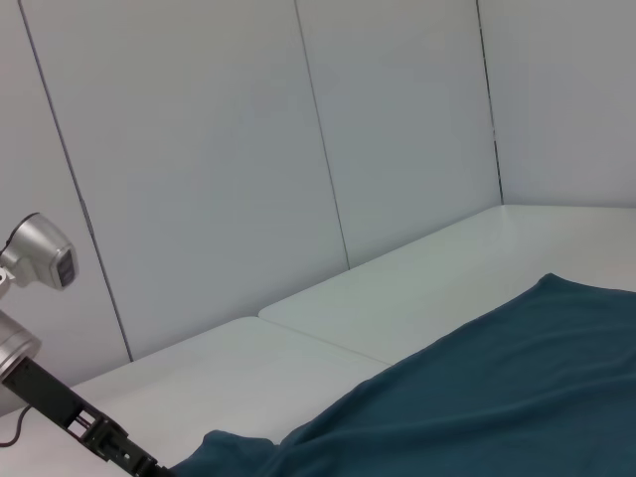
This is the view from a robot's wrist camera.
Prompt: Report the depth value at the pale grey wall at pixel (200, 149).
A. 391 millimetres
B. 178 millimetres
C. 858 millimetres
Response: C

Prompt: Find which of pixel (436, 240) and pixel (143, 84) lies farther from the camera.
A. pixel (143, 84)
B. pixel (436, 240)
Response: B

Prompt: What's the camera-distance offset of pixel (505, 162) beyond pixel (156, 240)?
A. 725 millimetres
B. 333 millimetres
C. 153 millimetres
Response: B

